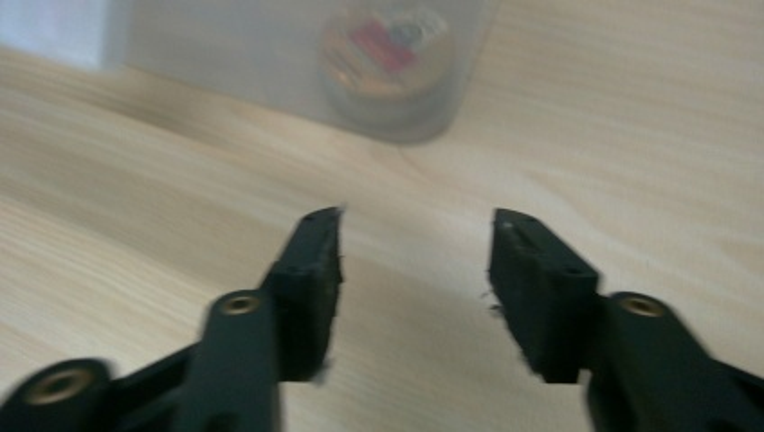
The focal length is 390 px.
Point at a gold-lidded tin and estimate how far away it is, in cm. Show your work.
Location: (386, 44)
Edges: (321, 64), (451, 64)
Apparent size = 451 - 321 = 130 px
True size: about 7.9 cm
Depth = focal length * true size / apparent size = 390 * 7.9 / 130 = 23.7 cm
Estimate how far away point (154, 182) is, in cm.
20.4
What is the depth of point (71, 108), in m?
0.23
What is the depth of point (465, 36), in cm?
24.8
